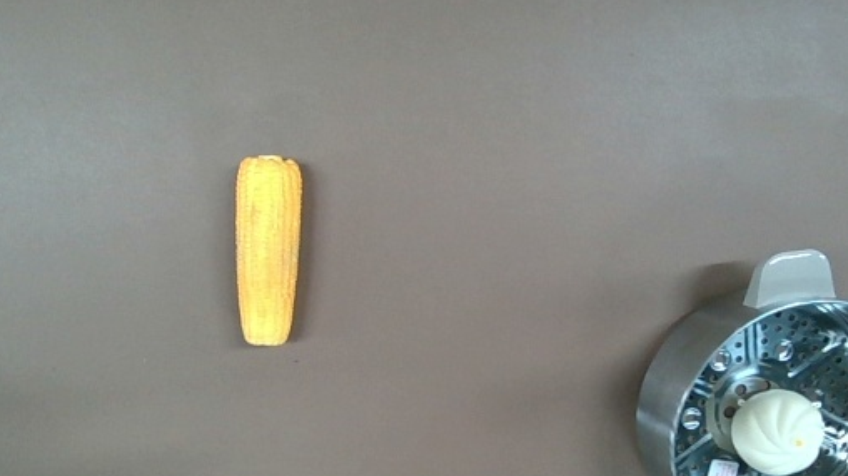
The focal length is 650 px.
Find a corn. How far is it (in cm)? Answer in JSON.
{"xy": [269, 253], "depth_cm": 50.2}
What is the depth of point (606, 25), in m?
0.54
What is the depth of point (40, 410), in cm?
56.5
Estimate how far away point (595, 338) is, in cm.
59.1
